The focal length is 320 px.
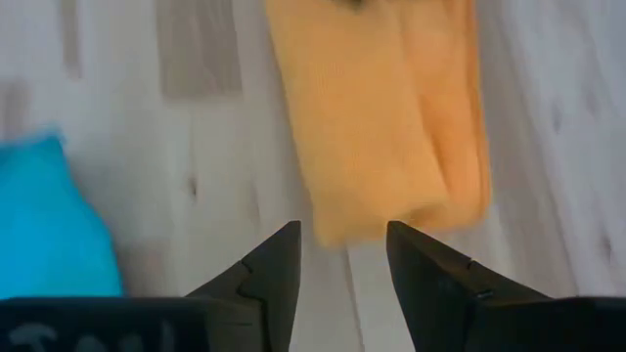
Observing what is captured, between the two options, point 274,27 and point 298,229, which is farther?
point 274,27

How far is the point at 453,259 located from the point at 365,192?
0.276ft

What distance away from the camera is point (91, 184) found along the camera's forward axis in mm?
165

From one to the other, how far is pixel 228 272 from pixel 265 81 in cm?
13.0

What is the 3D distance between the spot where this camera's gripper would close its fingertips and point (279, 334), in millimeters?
46

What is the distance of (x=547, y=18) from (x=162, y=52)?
22.5 centimetres

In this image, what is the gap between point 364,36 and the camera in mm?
173

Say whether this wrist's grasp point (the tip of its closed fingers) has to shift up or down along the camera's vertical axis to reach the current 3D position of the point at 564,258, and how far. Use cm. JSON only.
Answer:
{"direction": "down", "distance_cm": 2.6}

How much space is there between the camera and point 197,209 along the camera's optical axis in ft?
0.544

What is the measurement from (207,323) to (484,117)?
0.615ft

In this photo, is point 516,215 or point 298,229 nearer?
point 298,229

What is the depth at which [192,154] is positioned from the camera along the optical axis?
0.169 meters

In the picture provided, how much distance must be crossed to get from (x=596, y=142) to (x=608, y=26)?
72mm

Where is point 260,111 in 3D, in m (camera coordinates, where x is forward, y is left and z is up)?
(0.174, 0.028, 0.036)

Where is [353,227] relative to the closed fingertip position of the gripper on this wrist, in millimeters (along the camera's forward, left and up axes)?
(46, -10, -5)

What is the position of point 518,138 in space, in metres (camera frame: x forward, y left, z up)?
(0.178, -0.117, 0.023)

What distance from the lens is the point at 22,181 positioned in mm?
152

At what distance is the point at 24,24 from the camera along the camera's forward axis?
0.173 meters

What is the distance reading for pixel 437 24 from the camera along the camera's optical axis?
0.180m

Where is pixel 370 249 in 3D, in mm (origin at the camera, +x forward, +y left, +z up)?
(168, -31, -38)

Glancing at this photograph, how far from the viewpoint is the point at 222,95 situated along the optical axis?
0.570 ft

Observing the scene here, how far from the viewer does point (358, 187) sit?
0.518 ft

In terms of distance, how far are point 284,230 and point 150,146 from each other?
11.2cm

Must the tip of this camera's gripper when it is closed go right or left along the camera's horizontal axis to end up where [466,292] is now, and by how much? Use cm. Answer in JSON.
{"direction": "right", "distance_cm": 1.9}
